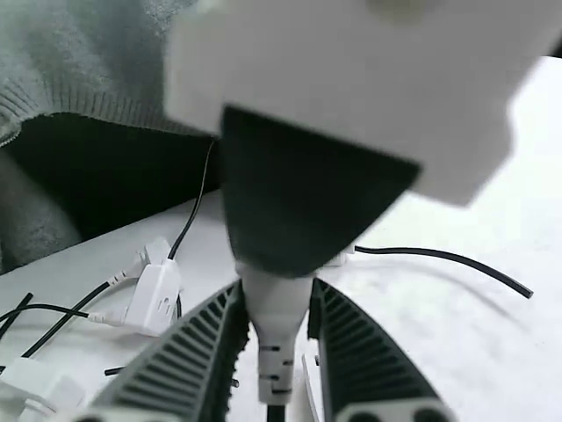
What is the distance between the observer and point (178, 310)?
0.918 feet

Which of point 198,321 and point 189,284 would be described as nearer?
point 198,321

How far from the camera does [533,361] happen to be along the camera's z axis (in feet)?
0.71

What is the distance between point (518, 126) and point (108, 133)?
1.394ft

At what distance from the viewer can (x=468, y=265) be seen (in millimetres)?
276

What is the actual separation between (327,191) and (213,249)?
0.27m

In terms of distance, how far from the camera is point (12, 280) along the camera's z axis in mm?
342

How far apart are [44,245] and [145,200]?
106 millimetres

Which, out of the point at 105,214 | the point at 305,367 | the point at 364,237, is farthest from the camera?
the point at 105,214

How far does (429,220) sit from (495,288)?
0.08 metres

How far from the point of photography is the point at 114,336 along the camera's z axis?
0.898 ft

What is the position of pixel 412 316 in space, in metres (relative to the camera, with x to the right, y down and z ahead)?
(0.087, 0.069, 0.251)

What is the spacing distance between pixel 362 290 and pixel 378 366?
19.3 centimetres

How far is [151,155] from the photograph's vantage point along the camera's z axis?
419 millimetres

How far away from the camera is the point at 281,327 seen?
115mm

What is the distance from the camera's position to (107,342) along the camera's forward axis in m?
0.27

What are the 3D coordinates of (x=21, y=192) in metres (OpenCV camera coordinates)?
(-0.245, -0.014, 0.387)

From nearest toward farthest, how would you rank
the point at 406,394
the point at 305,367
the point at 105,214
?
the point at 406,394 < the point at 305,367 < the point at 105,214

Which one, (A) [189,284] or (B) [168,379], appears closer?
(B) [168,379]

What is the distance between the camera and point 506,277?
26.0 centimetres

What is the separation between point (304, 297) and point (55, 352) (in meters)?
0.24

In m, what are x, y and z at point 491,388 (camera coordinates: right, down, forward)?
(0.114, 0.095, 0.209)

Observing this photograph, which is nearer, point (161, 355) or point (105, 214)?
point (161, 355)
